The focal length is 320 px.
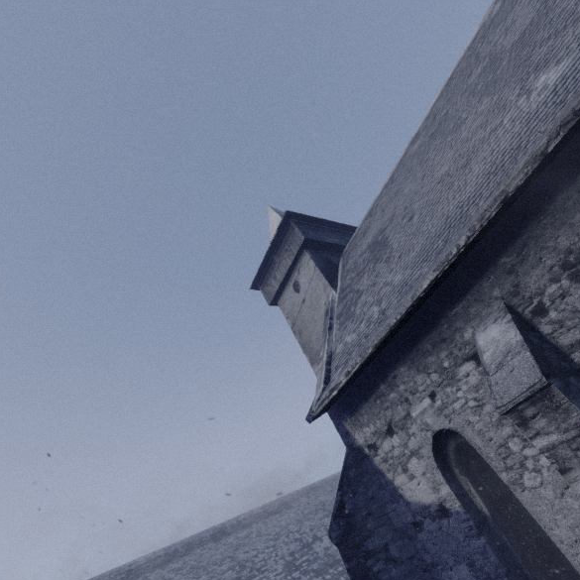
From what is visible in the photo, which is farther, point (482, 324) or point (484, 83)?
point (484, 83)

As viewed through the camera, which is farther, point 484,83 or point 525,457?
point 484,83

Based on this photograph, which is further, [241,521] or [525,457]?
[241,521]

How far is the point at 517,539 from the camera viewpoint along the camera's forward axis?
15.8ft

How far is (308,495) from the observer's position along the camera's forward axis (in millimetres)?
24468

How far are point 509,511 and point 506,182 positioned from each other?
16.6 feet

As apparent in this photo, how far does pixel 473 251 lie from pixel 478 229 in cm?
69

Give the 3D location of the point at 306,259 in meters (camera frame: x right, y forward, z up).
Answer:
(0.70, 13.02, 1.24)

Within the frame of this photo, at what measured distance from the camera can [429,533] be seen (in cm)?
565

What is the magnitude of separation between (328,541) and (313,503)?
4.32 meters

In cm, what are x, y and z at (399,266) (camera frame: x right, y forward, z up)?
(251, 729, 54)

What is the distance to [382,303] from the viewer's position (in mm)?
7251

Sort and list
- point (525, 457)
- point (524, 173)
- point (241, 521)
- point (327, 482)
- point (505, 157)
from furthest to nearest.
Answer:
point (327, 482)
point (241, 521)
point (505, 157)
point (525, 457)
point (524, 173)

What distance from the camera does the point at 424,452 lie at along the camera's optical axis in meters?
5.79

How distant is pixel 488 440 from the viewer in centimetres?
493

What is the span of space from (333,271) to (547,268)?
858 cm

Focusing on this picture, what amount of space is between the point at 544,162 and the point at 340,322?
6.28 metres

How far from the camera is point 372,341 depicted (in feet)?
19.9

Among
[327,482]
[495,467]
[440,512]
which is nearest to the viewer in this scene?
[495,467]

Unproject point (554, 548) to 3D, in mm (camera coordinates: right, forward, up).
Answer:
(3831, 4449, -3745)

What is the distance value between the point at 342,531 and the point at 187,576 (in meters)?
16.8

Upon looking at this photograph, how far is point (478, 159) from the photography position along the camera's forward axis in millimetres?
5992

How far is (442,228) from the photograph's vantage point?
6.10 m
